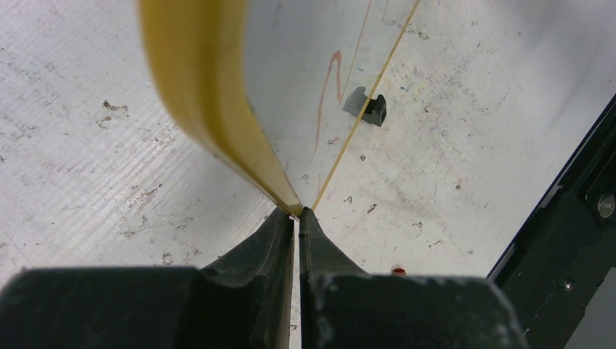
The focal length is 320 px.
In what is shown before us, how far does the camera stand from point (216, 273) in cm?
7.3

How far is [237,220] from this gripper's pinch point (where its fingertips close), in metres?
0.100

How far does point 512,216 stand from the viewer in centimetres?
33.1

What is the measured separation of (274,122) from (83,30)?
13.4 centimetres

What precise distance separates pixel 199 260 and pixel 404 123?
20.3 centimetres

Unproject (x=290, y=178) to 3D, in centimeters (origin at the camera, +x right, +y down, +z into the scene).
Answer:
(-1.3, 0.0, 24.8)

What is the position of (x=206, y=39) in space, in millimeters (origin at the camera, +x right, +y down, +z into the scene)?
(-67, -94, 211)

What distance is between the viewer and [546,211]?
34.8cm

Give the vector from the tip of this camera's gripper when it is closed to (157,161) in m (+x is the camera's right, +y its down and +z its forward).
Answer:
(-0.097, -0.028, 0.066)

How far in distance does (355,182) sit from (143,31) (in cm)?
18.9

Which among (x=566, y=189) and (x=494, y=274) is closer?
(x=494, y=274)

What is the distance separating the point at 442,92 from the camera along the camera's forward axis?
0.288 meters

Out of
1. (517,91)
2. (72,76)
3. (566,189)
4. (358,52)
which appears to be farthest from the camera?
(566,189)

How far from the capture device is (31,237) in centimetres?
19.5

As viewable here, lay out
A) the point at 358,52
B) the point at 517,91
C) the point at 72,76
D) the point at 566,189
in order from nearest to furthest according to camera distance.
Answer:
the point at 72,76 → the point at 358,52 → the point at 517,91 → the point at 566,189

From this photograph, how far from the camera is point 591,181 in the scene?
35.9cm

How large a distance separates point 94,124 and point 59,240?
7.8cm

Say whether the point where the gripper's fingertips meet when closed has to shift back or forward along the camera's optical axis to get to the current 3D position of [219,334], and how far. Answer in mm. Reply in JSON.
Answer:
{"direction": "back", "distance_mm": 103}

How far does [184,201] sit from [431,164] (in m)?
0.214

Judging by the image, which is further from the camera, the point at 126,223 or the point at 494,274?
the point at 494,274

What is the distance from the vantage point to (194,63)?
21.1 cm

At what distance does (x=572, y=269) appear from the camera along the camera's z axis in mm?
365

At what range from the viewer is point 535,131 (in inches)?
13.02

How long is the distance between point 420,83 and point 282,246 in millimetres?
233

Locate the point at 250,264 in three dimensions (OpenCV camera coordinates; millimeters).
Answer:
(-14, 22, 81)

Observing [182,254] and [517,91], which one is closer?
[182,254]

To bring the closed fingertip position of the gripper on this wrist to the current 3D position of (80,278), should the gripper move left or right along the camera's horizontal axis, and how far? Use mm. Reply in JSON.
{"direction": "left", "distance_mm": 19}
